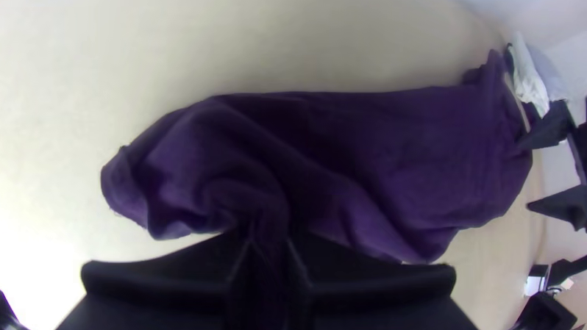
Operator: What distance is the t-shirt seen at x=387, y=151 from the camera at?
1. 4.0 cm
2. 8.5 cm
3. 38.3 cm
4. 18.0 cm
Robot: 4
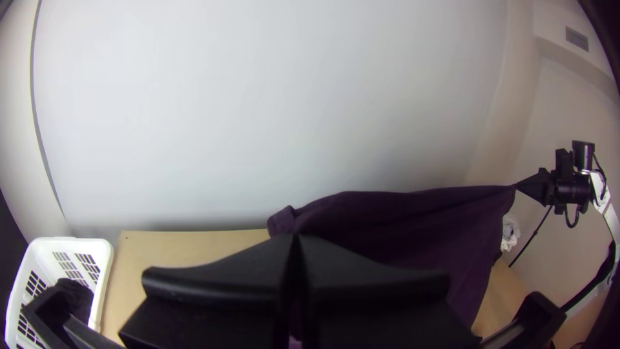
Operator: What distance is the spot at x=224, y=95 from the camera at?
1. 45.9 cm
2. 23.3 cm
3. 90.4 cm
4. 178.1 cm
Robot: 1
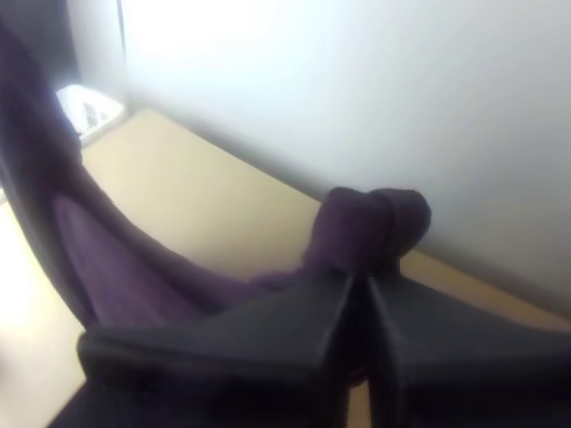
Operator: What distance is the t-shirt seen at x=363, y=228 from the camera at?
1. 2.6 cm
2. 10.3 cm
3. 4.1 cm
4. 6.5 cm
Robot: 2
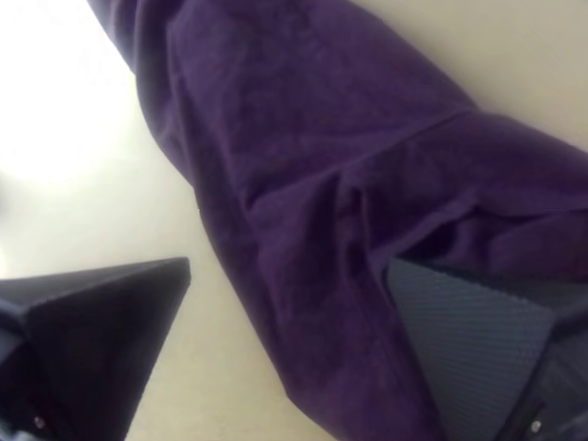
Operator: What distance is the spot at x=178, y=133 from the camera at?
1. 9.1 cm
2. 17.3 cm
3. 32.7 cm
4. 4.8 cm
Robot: 2
